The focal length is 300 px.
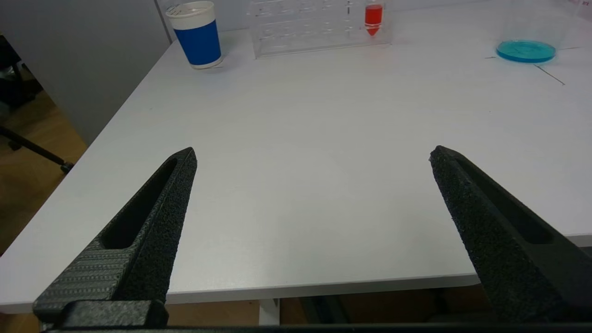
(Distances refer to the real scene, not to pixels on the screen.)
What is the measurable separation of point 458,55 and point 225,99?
14.16 inches

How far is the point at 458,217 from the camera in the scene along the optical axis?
10.3 cm

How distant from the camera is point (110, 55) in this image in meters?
0.782

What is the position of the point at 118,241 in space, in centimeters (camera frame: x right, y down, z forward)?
(-4.6, 2.1, 7.9)

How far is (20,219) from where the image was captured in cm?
147.6

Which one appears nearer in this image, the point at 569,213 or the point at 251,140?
the point at 569,213

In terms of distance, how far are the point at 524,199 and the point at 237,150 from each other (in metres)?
0.280

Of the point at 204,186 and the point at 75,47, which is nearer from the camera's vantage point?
the point at 204,186

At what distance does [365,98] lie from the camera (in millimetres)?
391

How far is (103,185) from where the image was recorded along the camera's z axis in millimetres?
326

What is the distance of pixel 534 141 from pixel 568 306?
0.306 m

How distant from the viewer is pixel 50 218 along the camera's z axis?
29.9 cm

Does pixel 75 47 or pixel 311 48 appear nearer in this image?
pixel 311 48

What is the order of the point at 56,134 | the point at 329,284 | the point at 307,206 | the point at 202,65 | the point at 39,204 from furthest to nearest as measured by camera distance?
1. the point at 56,134
2. the point at 39,204
3. the point at 202,65
4. the point at 307,206
5. the point at 329,284

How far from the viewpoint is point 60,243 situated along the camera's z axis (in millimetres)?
273

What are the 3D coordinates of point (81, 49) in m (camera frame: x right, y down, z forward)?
(-0.552, -0.300, 0.771)

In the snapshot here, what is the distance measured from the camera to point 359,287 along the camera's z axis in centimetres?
21.8

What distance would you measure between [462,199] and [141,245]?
99 millimetres

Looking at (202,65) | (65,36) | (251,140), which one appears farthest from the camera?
(65,36)

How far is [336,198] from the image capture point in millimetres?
274

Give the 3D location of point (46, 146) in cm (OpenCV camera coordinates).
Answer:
(-160.0, -11.6, 191.6)

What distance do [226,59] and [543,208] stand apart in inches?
19.97

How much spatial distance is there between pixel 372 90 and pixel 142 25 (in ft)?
2.012
